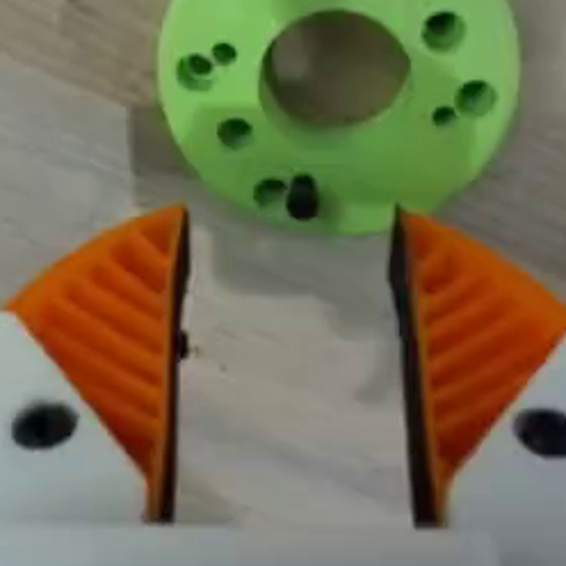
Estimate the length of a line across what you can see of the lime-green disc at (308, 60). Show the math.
Real size ≈ 8.8 cm
Edges: (158, 60), (519, 60)
Size in pixels = 519 − 158 = 361 px
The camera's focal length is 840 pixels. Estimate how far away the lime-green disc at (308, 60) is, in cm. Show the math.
Distance = focal length × real size ÷ size in pixels = 840 × 8.8 ÷ 361 = 20.5 cm
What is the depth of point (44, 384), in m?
0.150
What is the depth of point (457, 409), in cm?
15.2
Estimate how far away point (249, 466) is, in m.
0.297
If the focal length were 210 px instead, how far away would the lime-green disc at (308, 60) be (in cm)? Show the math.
Distance = focal length × real size ÷ size in pixels = 210 × 8.8 ÷ 361 = 5.1 cm
